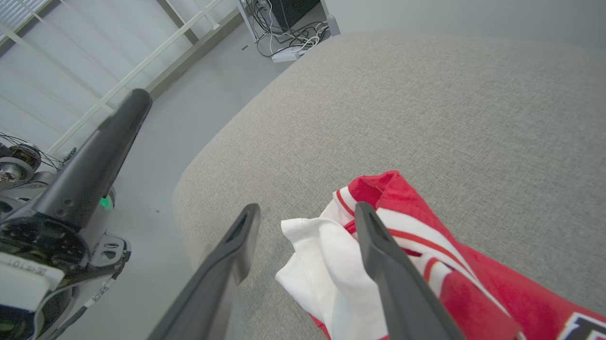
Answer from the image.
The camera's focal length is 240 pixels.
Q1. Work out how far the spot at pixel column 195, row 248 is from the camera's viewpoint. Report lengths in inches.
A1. around 12.4 in

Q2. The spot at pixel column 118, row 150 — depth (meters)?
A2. around 0.127 m

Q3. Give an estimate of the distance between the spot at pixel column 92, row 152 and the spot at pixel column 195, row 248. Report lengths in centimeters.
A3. around 22.8 cm

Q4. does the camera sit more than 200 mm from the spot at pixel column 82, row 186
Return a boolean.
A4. false

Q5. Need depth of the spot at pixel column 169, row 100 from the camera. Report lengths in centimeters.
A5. around 160.5 cm

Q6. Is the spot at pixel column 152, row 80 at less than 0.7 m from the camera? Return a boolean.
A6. false

